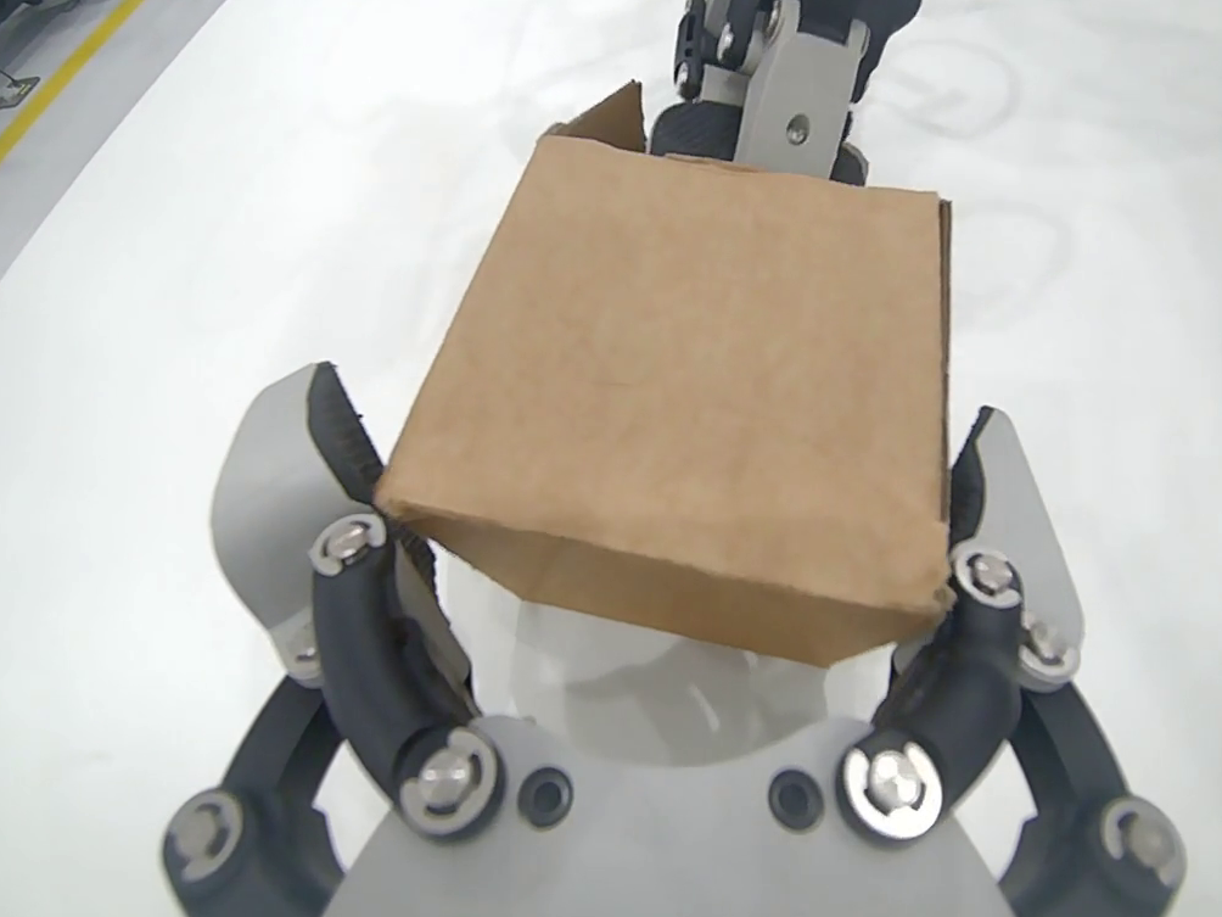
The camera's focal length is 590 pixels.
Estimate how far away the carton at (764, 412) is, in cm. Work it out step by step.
Physical size ≈ 8.0 cm
Edges: (435, 360), (944, 441)
Size in the image = √((944 - 435)² + (441 - 360)²) = 515 px
Depth = focal length · physical size / size in the image = 590 · 8.0 / 515 = 9.2 cm
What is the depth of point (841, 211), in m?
0.109
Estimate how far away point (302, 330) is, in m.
0.196
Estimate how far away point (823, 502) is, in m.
0.081
